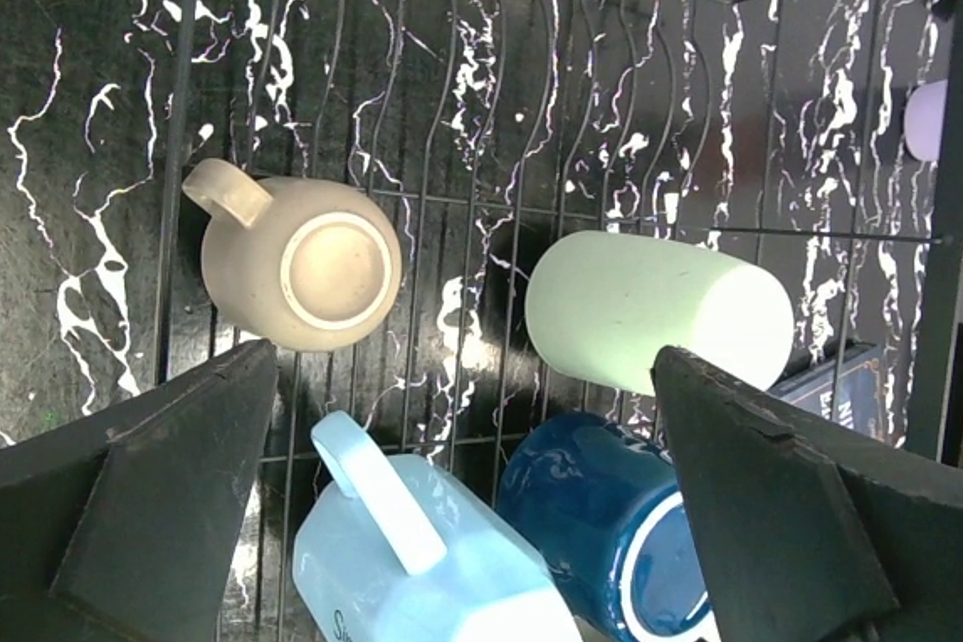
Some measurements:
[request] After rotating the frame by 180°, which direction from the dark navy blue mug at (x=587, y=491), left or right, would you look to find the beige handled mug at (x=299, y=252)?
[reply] Right
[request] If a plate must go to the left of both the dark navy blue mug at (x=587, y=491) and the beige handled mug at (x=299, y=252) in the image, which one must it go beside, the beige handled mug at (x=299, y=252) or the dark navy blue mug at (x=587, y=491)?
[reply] The beige handled mug
